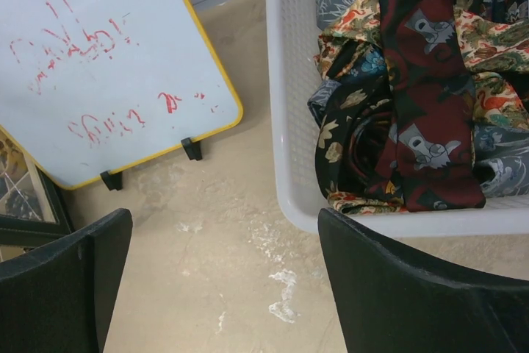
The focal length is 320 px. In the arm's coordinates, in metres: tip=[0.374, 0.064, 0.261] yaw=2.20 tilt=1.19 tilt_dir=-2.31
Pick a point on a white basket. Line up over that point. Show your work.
White basket: at (502, 218)
Going straight down, the gripper lands at: (323, 243)
Error right in the picture ≈ 0.141 m
Error up in the picture ≈ 0.008 m
Picture right, in the arm's axes = (cos(yaw), sin(yaw)) = (cos(2.20), sin(2.20)) = (-0.589, 0.808)
Picture up, in the arm's axes = (-sin(yaw), cos(yaw)) = (-0.808, -0.589)
Move = error right × picture right + error up × picture up = 0.141 × (-0.589, 0.808) + 0.008 × (-0.808, -0.589) = (-0.090, 0.109) m
New position = tip + move = (0.374, 0.064) + (-0.090, 0.109) = (0.284, 0.173) m
Distance to move = √((-0.090)² + 0.109²) = 0.141 m
Lined up to begin with (within 0.02 m)? 0.141 ≥ 0.02, so no
